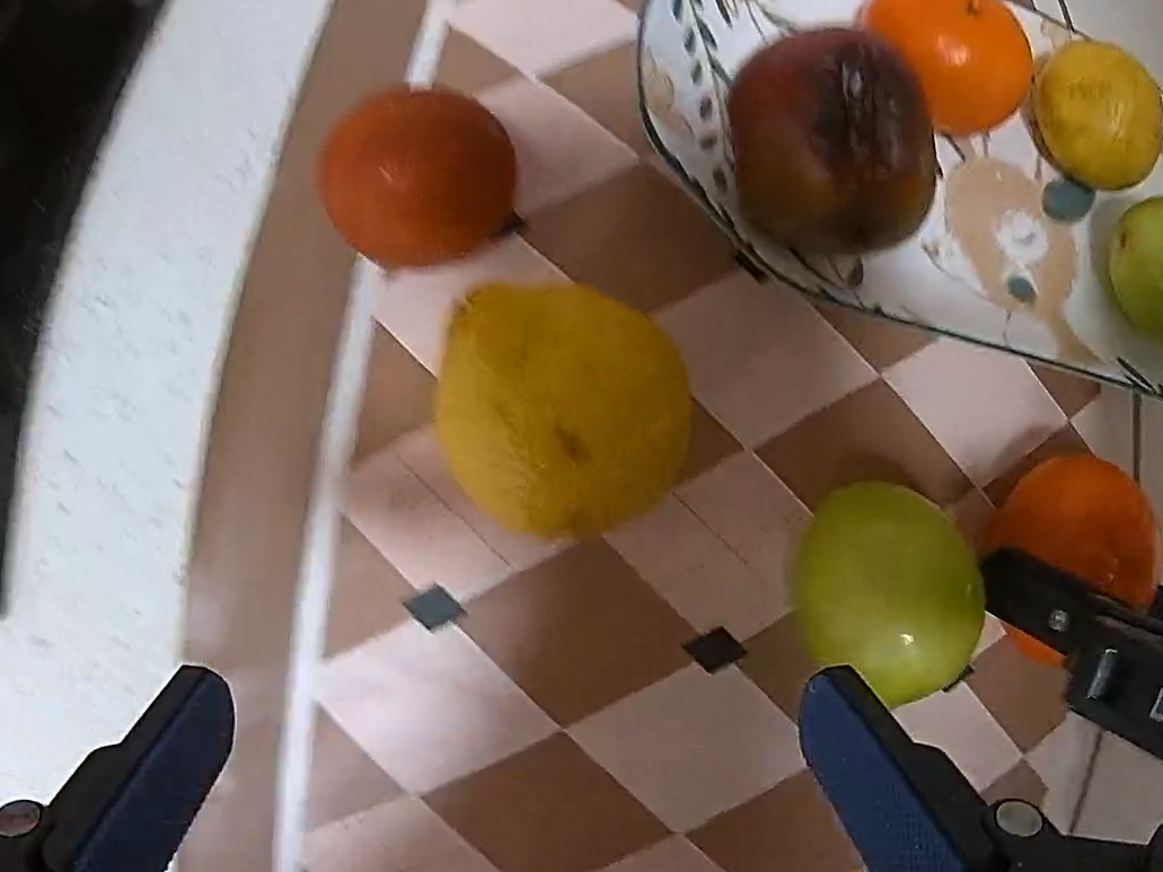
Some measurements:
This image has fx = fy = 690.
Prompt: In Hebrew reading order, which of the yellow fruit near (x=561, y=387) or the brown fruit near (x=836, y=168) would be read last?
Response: The yellow fruit.

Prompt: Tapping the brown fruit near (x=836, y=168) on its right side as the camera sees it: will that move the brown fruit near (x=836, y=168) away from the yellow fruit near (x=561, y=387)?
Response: No.

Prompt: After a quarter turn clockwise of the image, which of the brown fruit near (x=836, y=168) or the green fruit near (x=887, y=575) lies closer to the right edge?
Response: The brown fruit.

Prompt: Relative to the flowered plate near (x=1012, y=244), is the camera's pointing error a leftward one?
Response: Yes.

